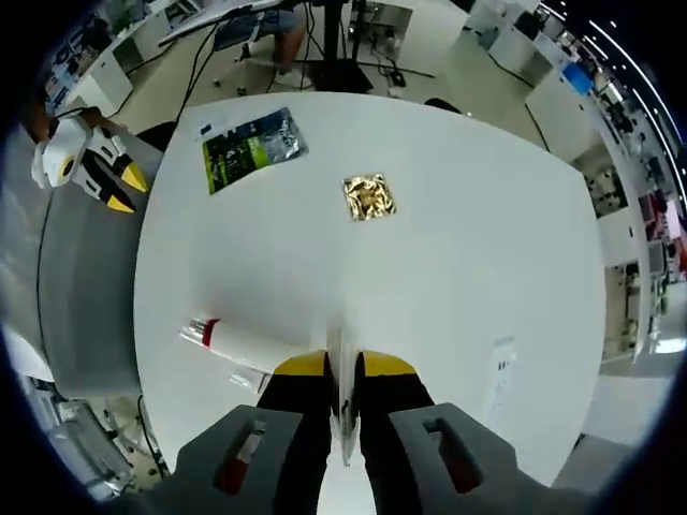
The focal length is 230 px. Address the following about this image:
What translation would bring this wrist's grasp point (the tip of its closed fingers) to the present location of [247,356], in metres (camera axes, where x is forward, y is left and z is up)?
(0.086, 0.119, -0.058)

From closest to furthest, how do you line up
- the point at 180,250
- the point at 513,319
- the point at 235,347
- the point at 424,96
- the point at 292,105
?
1. the point at 235,347
2. the point at 180,250
3. the point at 513,319
4. the point at 292,105
5. the point at 424,96

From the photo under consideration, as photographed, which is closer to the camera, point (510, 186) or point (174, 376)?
point (174, 376)

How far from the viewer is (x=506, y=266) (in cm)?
30.4

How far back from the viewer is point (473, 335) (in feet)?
0.910

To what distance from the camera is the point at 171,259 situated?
0.847ft

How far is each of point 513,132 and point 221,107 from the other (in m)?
2.158

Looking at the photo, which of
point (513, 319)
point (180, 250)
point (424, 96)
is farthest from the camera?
point (424, 96)

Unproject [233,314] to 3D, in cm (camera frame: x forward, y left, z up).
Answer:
(25.5, 14.1, -7.8)

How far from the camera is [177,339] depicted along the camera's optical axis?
0.778ft

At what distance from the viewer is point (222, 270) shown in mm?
264

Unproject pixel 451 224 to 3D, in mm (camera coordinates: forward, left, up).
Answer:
(307, -155, 42)

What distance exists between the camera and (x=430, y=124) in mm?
347

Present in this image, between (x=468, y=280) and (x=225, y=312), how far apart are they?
0.334m

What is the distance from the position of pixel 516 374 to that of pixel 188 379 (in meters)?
0.524

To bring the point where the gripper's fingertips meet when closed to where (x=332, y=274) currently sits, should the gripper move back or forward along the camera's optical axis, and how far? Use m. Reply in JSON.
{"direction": "forward", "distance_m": 0.150}

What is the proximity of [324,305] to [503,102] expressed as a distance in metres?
2.555

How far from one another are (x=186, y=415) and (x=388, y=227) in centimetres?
41.8

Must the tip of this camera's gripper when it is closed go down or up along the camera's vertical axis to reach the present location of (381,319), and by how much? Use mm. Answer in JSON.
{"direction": "down", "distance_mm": 27}

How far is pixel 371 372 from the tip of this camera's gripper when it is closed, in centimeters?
4.8

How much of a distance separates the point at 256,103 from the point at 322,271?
32.8 centimetres

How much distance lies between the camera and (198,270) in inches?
10.25

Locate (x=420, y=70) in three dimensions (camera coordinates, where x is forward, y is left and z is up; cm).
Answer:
(134.2, -61.4, 150.4)

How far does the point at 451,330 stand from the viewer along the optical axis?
0.905 ft

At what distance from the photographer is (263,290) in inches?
10.44

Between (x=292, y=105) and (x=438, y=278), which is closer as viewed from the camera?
(x=438, y=278)

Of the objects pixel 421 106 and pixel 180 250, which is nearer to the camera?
pixel 180 250
